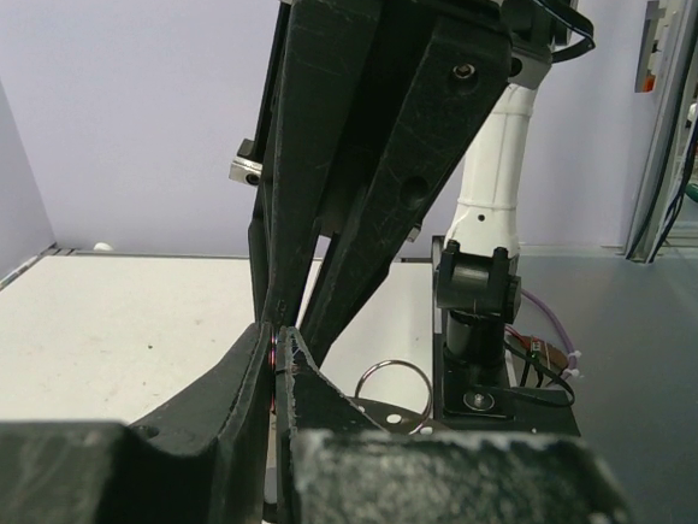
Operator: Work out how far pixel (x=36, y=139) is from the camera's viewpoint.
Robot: About 0.90m.
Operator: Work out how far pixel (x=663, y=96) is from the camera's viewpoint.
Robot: About 0.73m.
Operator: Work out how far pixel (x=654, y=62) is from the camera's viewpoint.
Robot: About 0.74m.
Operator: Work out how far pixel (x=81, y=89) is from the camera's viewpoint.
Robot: About 0.84m.
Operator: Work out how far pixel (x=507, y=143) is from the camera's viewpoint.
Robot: About 0.51m.
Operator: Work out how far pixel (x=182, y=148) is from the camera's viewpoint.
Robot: About 0.87m.
